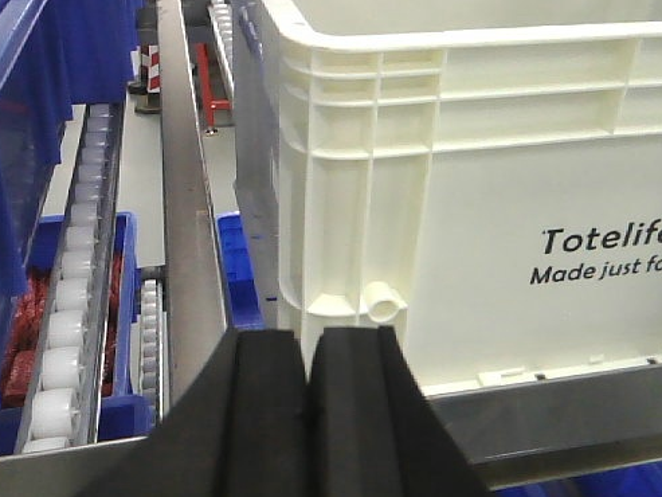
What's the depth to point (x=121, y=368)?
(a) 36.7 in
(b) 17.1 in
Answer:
a
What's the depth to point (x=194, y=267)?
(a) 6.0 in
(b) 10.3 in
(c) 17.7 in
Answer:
c
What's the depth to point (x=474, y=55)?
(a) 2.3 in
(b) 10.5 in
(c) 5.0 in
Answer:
b
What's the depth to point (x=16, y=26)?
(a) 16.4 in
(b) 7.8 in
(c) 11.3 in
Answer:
a
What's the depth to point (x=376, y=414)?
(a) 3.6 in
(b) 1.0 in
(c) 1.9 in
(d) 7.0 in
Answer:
a
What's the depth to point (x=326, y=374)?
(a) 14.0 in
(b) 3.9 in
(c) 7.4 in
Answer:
b
